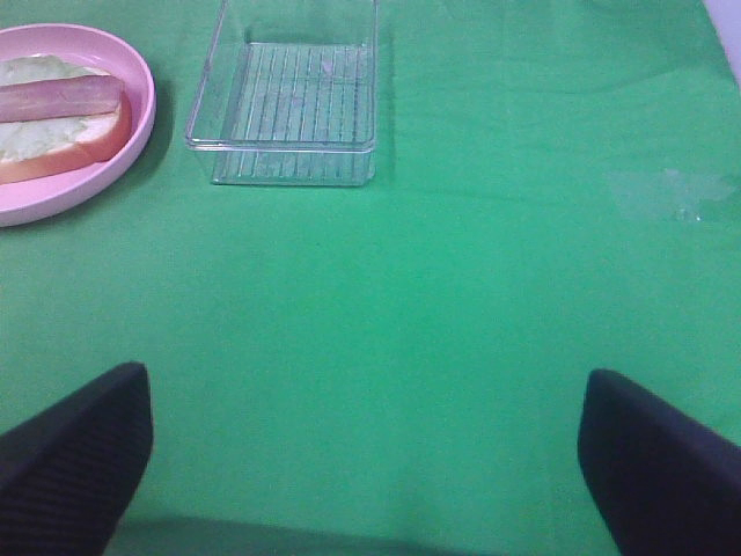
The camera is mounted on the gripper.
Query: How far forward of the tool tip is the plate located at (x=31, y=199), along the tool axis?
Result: About 30.6 cm.
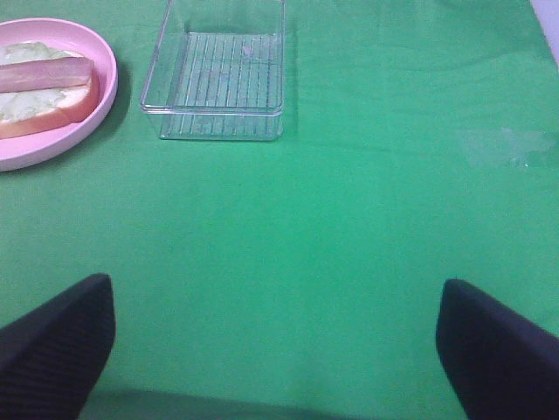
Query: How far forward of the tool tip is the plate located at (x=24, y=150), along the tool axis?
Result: About 30.7 cm.
